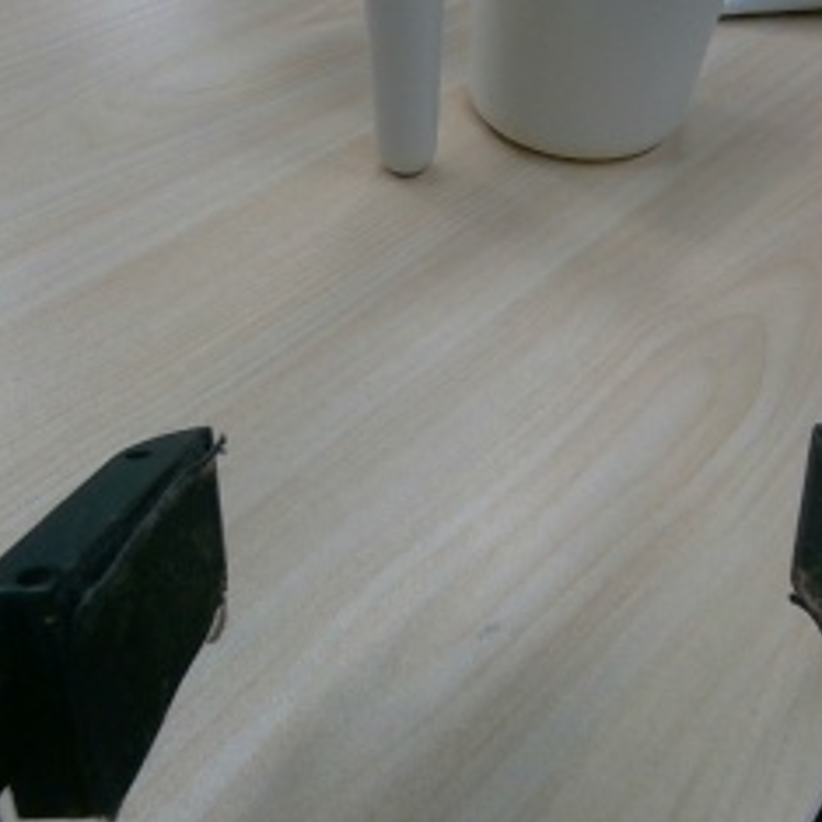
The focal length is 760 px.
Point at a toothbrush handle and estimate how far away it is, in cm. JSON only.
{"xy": [404, 134], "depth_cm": 20.9}
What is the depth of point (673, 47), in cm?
20.4
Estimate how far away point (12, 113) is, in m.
0.234
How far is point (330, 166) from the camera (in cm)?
22.5
